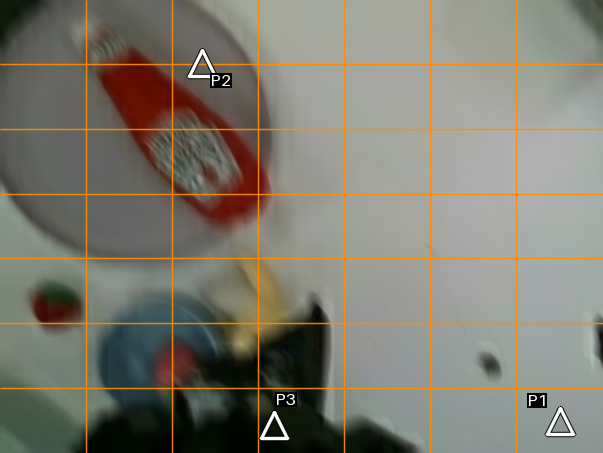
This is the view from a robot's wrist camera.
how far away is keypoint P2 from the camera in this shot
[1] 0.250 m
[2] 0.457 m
2
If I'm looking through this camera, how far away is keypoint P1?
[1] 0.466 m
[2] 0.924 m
1
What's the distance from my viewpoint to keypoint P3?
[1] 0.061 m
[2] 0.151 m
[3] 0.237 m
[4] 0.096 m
4
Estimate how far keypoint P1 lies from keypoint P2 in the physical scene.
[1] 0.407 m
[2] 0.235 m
1
